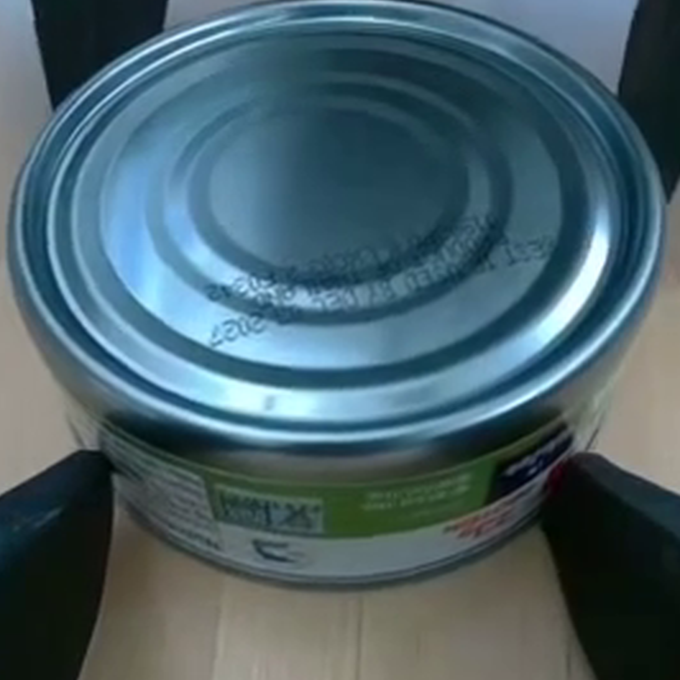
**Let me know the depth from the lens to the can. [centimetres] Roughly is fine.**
about 10 centimetres

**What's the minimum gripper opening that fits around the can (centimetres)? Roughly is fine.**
about 7 centimetres

